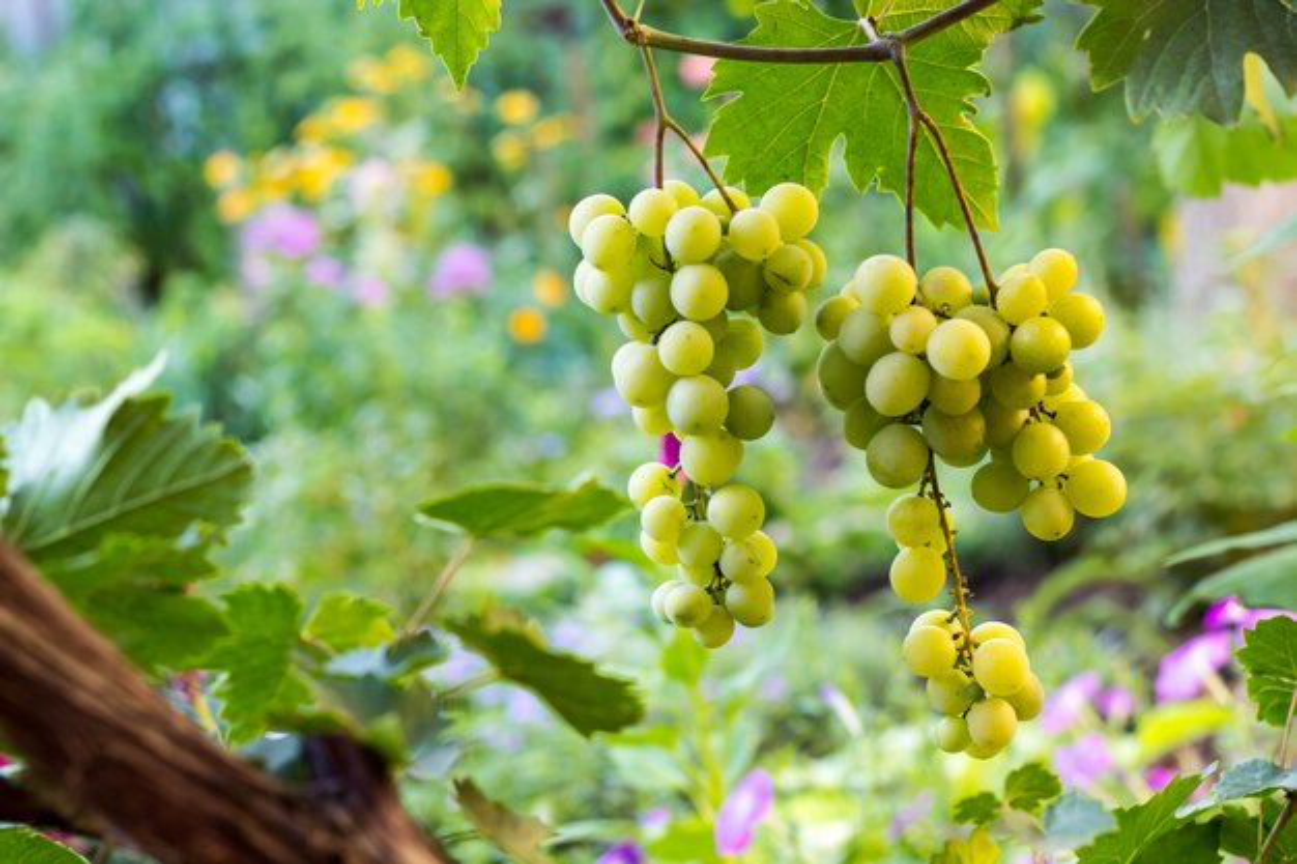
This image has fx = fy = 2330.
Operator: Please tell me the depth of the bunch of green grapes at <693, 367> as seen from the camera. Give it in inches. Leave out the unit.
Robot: 28.2
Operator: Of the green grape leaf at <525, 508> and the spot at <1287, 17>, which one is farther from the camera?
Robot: green grape leaf at <525, 508>
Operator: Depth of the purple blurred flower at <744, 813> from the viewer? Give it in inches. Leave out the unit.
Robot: 47.3
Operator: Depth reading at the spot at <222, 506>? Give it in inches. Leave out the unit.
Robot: 37.4
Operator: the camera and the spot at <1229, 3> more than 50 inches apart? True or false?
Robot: false
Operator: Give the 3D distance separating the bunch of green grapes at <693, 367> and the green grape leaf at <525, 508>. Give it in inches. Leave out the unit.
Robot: 7.4
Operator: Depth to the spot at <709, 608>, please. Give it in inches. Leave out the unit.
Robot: 29.3
